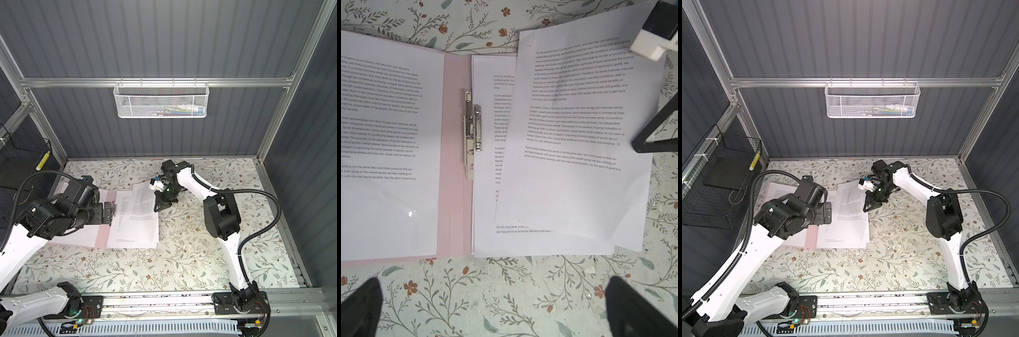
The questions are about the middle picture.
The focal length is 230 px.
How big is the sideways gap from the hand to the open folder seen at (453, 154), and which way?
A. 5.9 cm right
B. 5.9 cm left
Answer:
B
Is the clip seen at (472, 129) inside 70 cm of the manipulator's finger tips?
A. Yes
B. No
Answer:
A
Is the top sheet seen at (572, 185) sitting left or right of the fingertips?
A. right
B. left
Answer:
A
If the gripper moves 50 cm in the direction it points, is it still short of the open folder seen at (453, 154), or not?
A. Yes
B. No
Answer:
B
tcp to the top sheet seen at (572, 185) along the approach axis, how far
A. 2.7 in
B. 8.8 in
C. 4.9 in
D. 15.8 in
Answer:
B
